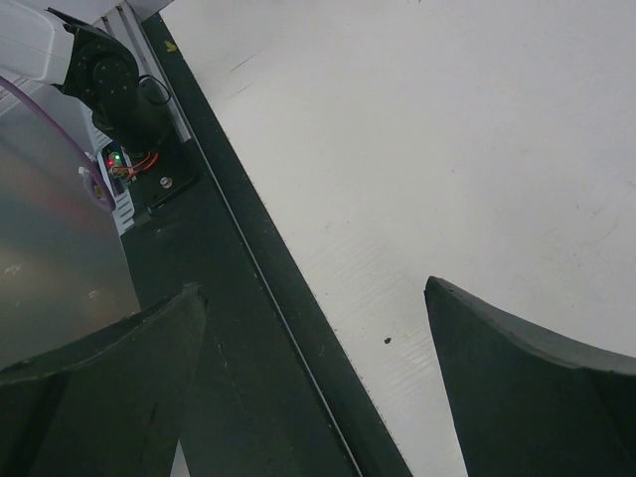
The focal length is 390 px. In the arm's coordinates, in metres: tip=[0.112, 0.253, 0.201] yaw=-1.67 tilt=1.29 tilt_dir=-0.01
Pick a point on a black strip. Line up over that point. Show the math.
Black strip: at (248, 328)
Where the gripper would land: (386, 350)
Error right in the picture ≈ -0.124 m
Error up in the picture ≈ 0.024 m
Picture right, in the arm's axes = (cos(yaw), sin(yaw)) = (cos(-1.67), sin(-1.67)) = (-0.099, -0.995)
Picture up, in the arm's axes = (-sin(yaw), cos(yaw)) = (0.995, -0.099)
Move = error right × picture right + error up × picture up = -0.124 × (-0.099, -0.995) + 0.024 × (0.995, -0.099) = (0.036, 0.121) m
Target = tip + move = (0.112, 0.253) + (0.036, 0.121) = (0.148, 0.374) m
Length of the move = √(0.036² + 0.121²) = 0.126 m
Lined up before moving (within 0.02 m)? 0.126 ≥ 0.02, so no
